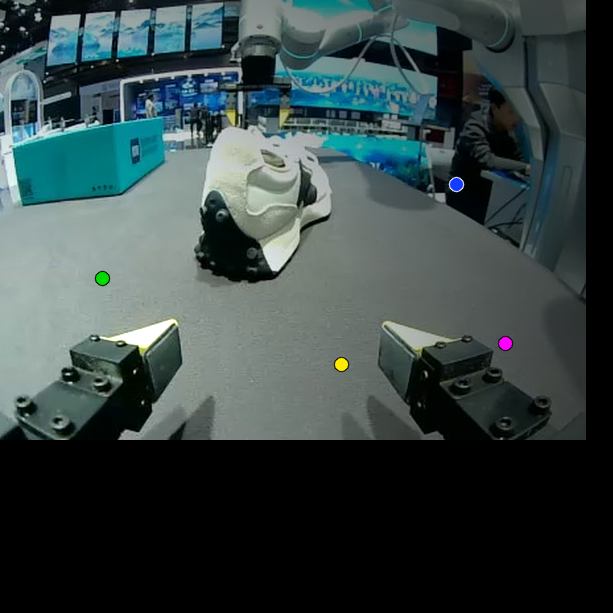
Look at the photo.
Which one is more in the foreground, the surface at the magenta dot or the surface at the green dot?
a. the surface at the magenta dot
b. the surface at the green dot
a
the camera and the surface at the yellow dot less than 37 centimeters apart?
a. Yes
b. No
a
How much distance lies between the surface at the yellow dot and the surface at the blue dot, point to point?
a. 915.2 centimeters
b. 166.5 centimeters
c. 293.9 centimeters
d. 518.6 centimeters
b
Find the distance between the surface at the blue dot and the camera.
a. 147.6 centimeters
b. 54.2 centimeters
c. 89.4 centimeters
a
